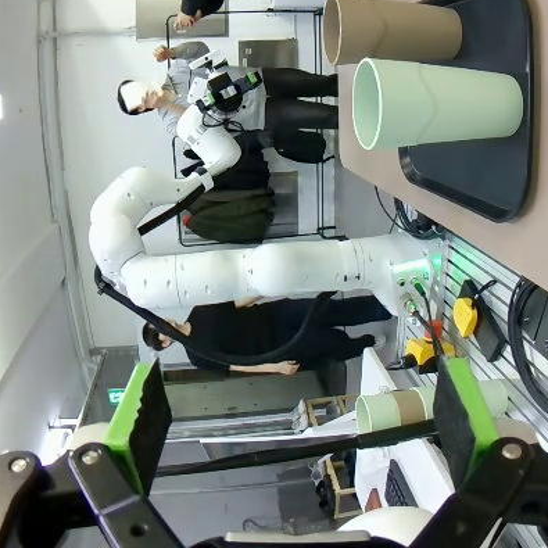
Input: If you cut the picture in two and binned the half without the mint cup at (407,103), which half, right or left, did you bin?
Output: left
Input: Suppose the lens faces north horizontally: is the mint cup more to the west or east of the image centre?
Output: east
